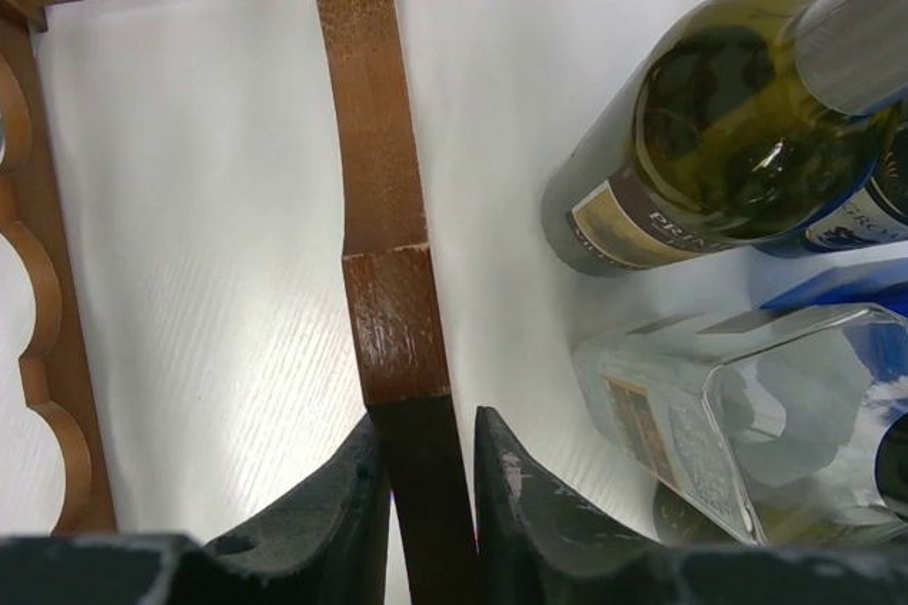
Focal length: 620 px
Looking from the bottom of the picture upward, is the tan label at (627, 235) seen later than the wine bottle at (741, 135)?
no

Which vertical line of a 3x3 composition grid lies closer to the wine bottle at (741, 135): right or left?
right

